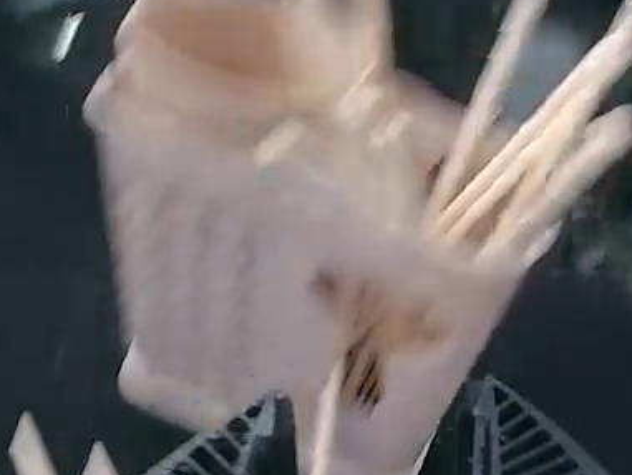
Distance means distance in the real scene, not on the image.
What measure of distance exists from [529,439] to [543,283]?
13.99 inches

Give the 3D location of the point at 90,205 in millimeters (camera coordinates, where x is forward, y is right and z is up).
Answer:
(436, -128, 18)

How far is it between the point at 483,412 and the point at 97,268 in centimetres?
32.2

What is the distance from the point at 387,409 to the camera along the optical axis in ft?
0.94

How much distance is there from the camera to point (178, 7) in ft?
0.93

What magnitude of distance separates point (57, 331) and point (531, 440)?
30.7cm

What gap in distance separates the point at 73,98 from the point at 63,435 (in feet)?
0.83

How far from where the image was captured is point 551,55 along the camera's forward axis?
1148 millimetres

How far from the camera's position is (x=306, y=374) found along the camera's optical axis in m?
0.29

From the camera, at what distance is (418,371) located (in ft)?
0.87

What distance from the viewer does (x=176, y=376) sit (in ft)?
1.10

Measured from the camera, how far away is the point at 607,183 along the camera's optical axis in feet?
4.41

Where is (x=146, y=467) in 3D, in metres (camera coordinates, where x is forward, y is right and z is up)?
(0.321, -0.073, -0.099)

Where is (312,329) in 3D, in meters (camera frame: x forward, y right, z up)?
(0.274, -0.001, -0.034)

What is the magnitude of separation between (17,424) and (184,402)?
0.07m

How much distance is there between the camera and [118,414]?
338 mm

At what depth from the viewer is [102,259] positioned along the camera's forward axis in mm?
407

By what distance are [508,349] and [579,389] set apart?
0.138ft
